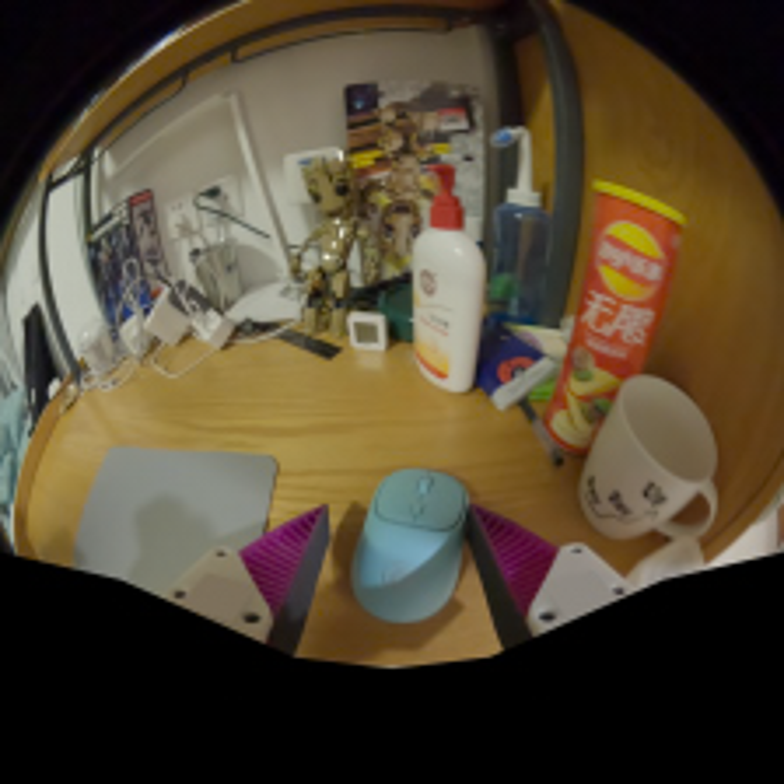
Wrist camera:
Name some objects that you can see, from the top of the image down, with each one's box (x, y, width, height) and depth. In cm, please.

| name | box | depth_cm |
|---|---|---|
| blue transparent bottle | [486, 126, 64, 200] | 34.1 |
| gold figurine | [290, 158, 70, 178] | 31.0 |
| white pump bottle | [413, 164, 73, 228] | 21.6 |
| red chip can | [542, 182, 144, 273] | 17.0 |
| white power adapter | [144, 287, 45, 59] | 38.5 |
| small white square clock | [346, 312, 42, 38] | 34.4 |
| white power adapter | [192, 312, 42, 38] | 36.8 |

